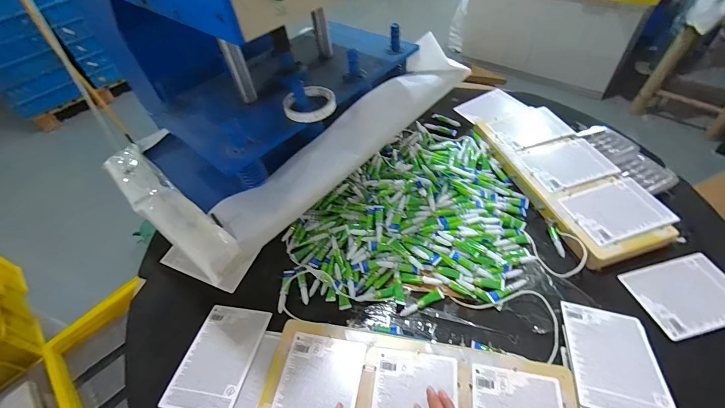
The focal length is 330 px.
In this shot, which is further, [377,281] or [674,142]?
[674,142]

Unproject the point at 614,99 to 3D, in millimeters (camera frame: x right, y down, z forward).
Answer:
(1618, -673, 2106)

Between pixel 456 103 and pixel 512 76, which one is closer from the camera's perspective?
pixel 456 103

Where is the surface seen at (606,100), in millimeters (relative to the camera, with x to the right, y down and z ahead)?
(1600, -677, 2152)

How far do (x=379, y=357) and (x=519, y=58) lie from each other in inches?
97.36

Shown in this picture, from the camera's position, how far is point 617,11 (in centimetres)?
182.1

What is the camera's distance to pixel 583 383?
1.492 ft

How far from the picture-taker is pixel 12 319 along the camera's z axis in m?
0.745

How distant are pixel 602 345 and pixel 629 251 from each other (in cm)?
18.3

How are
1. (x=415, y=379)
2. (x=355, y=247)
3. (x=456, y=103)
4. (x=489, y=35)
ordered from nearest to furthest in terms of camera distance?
(x=415, y=379) < (x=355, y=247) < (x=456, y=103) < (x=489, y=35)

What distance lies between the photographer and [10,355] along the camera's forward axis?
0.709 meters

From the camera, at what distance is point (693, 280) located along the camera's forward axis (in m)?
0.558

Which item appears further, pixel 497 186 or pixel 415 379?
pixel 497 186

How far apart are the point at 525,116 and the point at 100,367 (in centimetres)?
119.2

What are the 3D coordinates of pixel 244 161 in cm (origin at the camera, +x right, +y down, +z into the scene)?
(-18.6, -6.7, 51.5)

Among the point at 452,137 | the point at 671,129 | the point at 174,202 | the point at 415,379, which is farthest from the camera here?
the point at 671,129

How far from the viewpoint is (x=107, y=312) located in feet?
2.753

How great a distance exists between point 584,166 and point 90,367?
1199 mm

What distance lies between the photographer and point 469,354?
48.6cm

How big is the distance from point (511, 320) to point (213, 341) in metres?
0.500

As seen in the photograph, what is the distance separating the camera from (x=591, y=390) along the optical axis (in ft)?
1.465

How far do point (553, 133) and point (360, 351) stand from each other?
66.0 centimetres

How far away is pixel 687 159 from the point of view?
6.267ft
